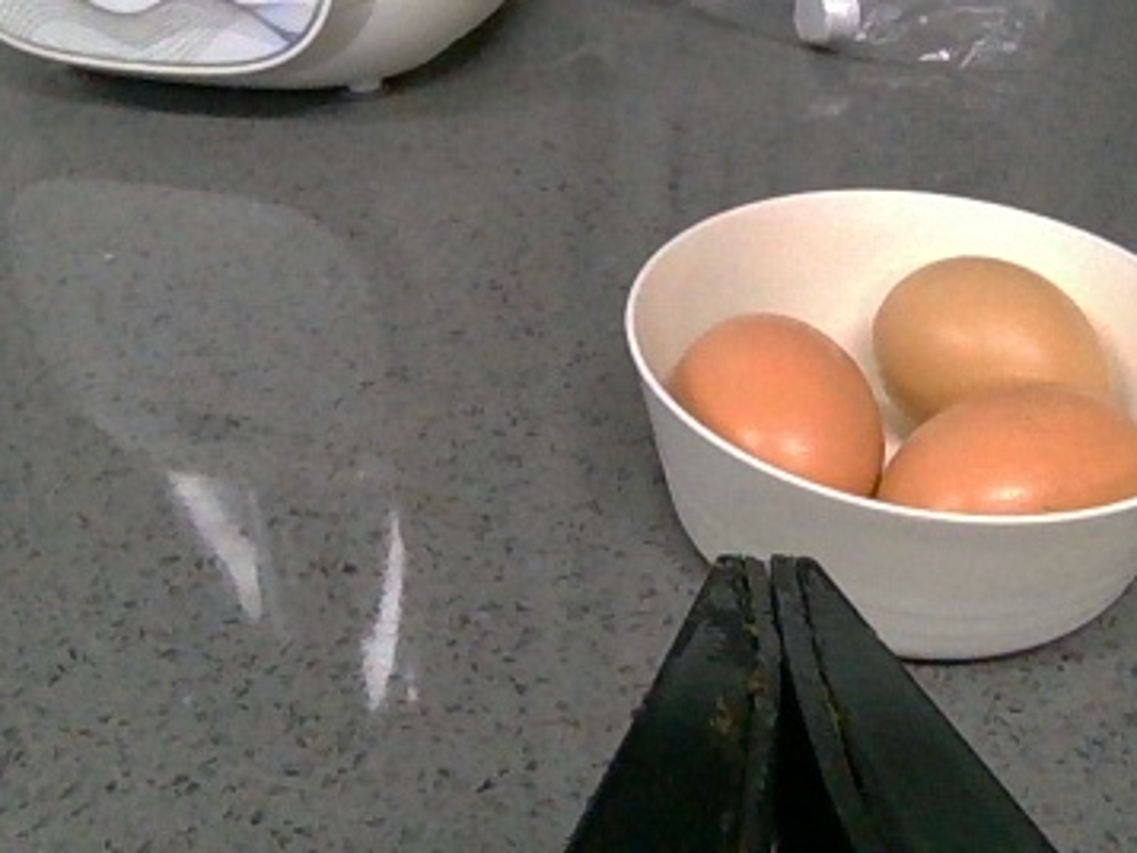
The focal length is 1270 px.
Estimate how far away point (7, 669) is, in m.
0.232
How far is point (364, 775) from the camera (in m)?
0.213
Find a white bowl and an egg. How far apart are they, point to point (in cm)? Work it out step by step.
White bowl: at (953, 587), depth ≈ 21.3 cm
Egg: at (762, 380), depth ≈ 24.4 cm
Offset across the image ≈ 4.4 cm
Depth offset = 24.4 − 21.3 = 3.1 cm
Straight-line distance = √(offset across the image² + depth offset²) = √(4.4² + 3.1²) = 5.4 cm
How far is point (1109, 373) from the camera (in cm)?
27.1
